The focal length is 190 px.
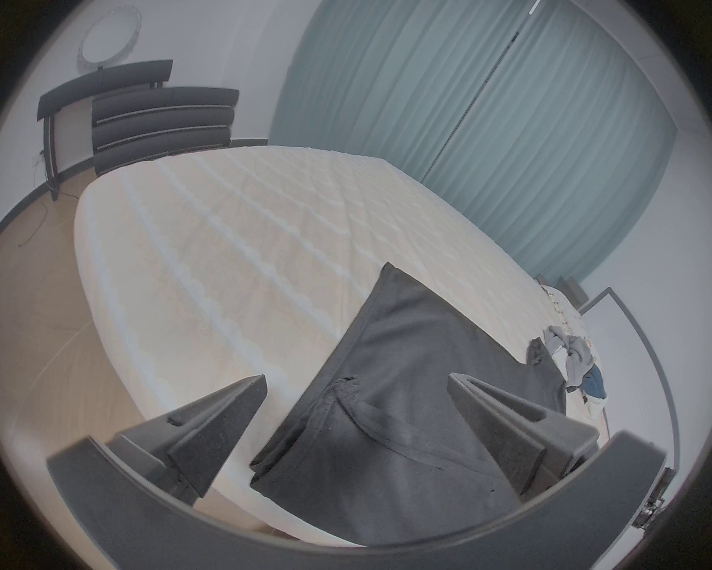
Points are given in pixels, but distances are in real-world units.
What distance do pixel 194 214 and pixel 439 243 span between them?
1.764 ft

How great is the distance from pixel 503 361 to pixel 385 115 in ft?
5.530

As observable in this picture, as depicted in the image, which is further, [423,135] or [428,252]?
[423,135]

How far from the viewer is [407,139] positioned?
121.1 centimetres

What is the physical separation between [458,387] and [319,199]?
387mm

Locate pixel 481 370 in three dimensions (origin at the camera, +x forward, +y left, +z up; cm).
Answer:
(24.0, -18.9, -12.5)

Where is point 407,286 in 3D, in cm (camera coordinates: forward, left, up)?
(28.5, -8.0, -0.1)

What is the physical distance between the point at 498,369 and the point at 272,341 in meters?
0.343

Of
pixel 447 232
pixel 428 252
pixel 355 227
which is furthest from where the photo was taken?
pixel 447 232

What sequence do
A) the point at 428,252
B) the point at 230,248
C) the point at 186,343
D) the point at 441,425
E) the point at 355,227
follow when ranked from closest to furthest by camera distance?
1. the point at 186,343
2. the point at 441,425
3. the point at 230,248
4. the point at 355,227
5. the point at 428,252

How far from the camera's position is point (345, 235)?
1.040 feet

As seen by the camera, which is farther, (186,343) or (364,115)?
(364,115)

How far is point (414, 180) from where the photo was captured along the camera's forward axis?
1.049 meters

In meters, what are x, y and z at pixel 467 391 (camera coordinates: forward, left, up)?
(0.073, -0.051, -0.048)

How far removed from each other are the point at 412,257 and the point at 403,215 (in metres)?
0.199

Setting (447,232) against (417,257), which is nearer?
(417,257)

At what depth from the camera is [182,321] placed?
0.434ft

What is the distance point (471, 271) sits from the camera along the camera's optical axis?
1.563 feet

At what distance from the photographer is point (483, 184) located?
1154mm

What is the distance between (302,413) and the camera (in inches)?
5.21

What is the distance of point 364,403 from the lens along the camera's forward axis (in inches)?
6.01

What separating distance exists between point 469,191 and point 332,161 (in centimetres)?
116.7

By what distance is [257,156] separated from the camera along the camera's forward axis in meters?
0.402
